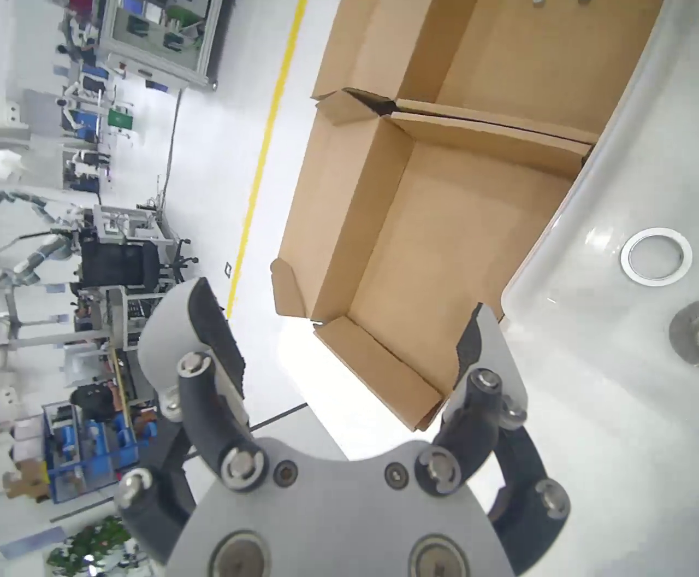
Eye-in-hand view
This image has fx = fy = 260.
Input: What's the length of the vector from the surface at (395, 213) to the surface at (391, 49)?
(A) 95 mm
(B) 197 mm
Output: B
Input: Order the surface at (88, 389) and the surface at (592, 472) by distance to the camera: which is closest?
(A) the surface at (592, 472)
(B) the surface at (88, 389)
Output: A
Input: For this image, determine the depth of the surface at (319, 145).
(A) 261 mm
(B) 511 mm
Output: B
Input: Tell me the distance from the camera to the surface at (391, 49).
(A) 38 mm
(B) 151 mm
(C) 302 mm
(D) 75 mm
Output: C
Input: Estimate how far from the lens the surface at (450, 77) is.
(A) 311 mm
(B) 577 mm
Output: A
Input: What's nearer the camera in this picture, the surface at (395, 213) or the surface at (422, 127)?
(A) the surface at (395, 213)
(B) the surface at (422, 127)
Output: B
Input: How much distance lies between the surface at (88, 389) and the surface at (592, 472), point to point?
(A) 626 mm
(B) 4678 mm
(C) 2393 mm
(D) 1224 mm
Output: B
